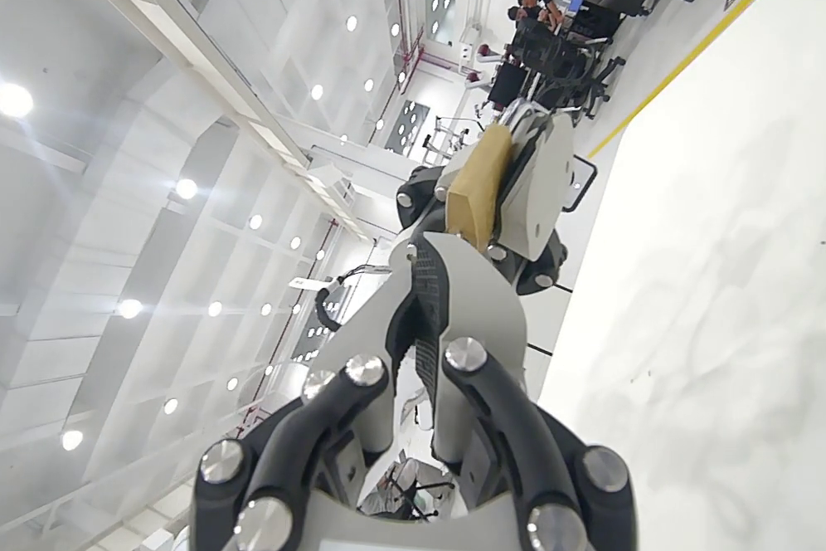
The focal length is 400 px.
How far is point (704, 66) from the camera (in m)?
0.38
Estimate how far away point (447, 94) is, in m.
5.97
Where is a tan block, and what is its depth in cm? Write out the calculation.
Pixel: (477, 189)
Endpoints: (452, 179), (498, 190)
Span in the image = sqrt((498 - 452)^2 + (190 - 179)^2) = 47 px
Actual span ≈ 1.7 cm
Distance = focal length * actual span / span in the image = 400 * 1.7 / 47 = 14.5 cm
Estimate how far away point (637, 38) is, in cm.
332.0
